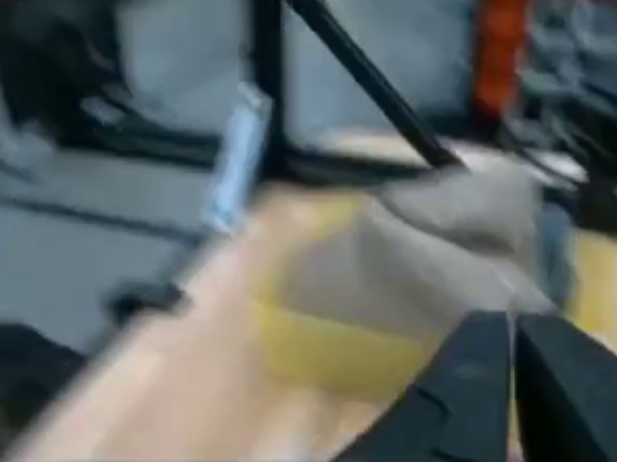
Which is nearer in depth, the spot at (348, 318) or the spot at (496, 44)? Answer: The spot at (348, 318) sits closer.
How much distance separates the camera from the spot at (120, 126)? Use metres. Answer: 0.838 m or so.
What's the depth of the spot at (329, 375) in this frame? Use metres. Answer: 0.480 m or so.
